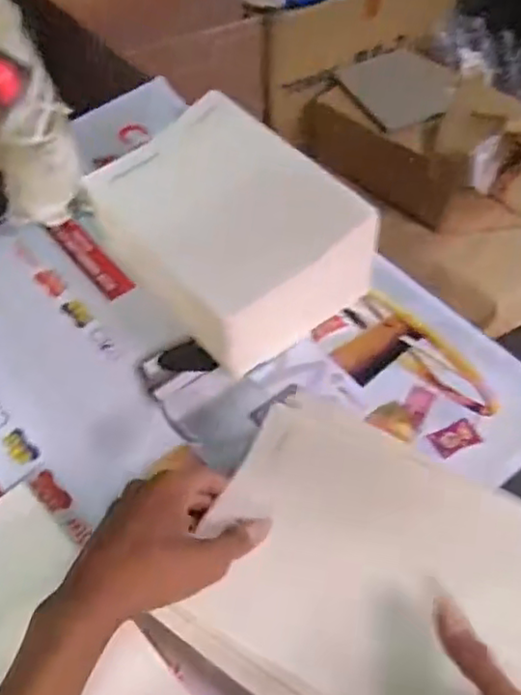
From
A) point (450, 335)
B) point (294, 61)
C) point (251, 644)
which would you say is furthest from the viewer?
point (294, 61)

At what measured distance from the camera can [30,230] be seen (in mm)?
651

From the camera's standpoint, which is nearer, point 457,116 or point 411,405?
point 411,405

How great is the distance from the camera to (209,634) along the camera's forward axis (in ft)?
1.29

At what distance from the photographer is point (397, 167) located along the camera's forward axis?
1.66 m

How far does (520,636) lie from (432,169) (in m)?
1.38

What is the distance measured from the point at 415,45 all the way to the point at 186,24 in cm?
70.5

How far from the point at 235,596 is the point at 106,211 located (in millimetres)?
368

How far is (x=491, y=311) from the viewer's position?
1496 mm

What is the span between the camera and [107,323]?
1.927 ft

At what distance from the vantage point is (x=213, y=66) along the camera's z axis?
1.51 meters

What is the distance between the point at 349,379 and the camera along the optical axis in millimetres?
548

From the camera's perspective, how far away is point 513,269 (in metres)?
1.48

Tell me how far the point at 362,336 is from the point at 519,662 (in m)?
0.29

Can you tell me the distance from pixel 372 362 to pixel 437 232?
1136 mm

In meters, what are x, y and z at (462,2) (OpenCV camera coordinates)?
(0.524, -0.892, 1.762)

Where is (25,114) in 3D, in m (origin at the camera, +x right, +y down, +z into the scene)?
(-0.190, -0.188, 0.526)

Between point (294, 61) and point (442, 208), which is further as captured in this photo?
point (294, 61)

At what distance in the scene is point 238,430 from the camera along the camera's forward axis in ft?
1.73

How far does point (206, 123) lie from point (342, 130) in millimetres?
1258

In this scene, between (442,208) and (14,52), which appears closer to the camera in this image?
(14,52)

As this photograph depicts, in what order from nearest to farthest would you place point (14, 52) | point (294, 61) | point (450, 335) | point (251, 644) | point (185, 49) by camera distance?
1. point (251, 644)
2. point (14, 52)
3. point (450, 335)
4. point (185, 49)
5. point (294, 61)

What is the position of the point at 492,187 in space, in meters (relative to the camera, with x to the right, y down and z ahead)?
(0.606, -0.414, 1.732)
